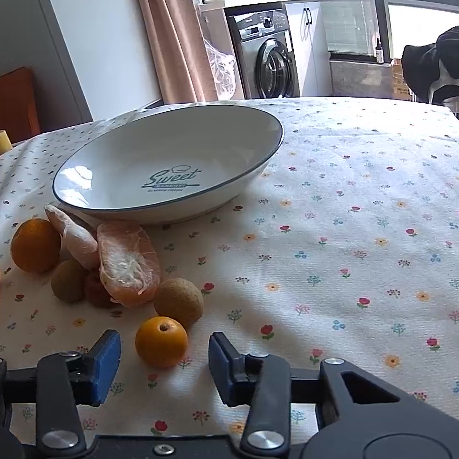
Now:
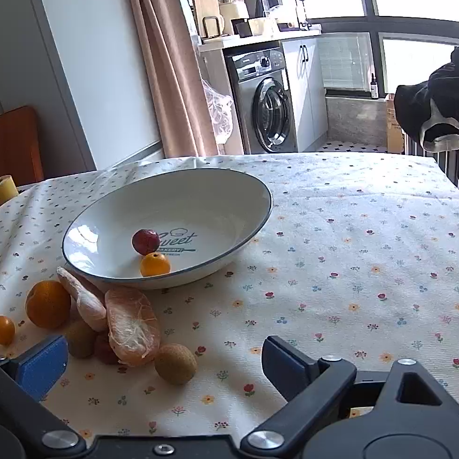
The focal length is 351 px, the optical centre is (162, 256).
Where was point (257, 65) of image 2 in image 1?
[260, 25]
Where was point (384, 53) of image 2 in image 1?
[389, 18]
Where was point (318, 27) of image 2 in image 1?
out of view
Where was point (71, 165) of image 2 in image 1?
[69, 120]
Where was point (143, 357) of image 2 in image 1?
[140, 294]
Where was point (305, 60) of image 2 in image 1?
[308, 23]
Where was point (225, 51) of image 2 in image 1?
[227, 11]
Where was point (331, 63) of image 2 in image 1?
[335, 27]
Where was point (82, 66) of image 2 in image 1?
[79, 24]
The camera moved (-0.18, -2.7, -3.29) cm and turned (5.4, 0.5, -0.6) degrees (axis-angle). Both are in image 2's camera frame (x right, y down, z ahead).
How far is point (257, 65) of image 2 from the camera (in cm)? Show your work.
Same point in image 1: (260, 25)
Lens distortion: too large to triangulate
Estimated depth ≈ 161.6 cm
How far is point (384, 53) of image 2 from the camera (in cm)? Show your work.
Same point in image 1: (389, 18)
Lens distortion: too large to triangulate
Estimated depth ≈ 189.7 cm
